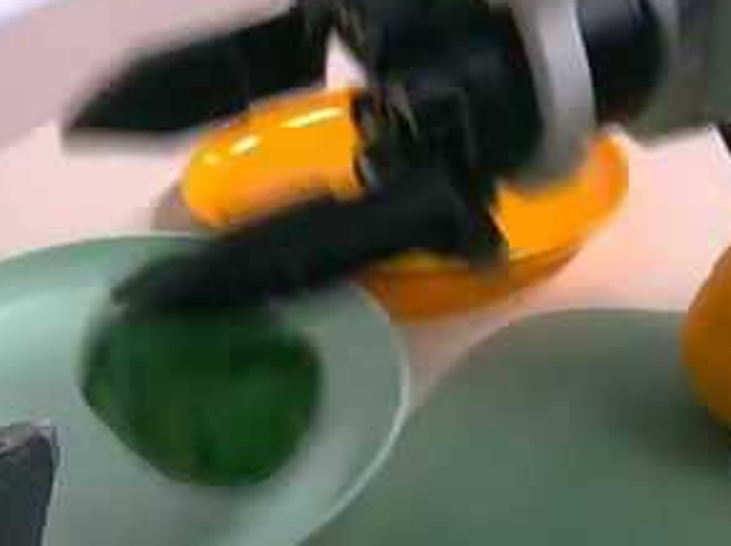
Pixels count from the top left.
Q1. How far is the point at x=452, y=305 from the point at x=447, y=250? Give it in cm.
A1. 13.6 cm

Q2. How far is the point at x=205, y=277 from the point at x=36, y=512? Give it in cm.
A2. 14.1 cm

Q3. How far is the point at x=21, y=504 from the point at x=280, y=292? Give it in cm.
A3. 14.6 cm

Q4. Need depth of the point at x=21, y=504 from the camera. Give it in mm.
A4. 90 mm

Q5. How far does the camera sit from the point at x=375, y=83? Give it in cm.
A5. 26.0 cm

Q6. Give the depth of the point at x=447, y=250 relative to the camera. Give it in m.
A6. 0.244 m

